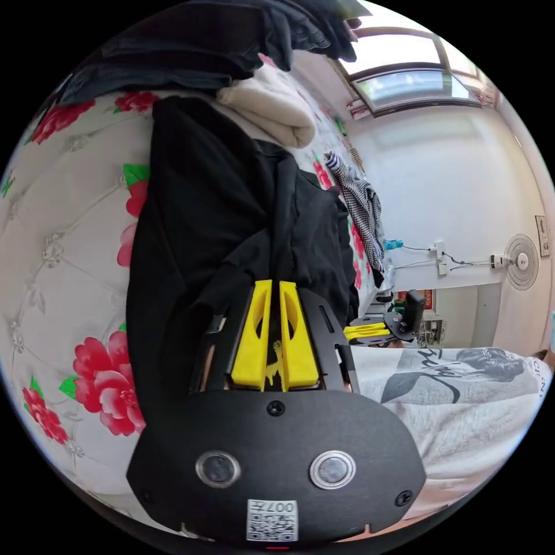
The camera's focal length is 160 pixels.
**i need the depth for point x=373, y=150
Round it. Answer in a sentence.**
Looking through the camera, point x=373, y=150 is about 5 ft away.

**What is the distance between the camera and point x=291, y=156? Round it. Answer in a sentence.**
Point x=291, y=156 sits 1 ft from the camera.

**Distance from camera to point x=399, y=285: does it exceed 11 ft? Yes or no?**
no

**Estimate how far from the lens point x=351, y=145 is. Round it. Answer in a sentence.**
Looking through the camera, point x=351, y=145 is about 5 ft away.

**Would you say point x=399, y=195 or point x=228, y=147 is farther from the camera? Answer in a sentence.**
Between point x=399, y=195 and point x=228, y=147, the more distant from the lens is point x=399, y=195.

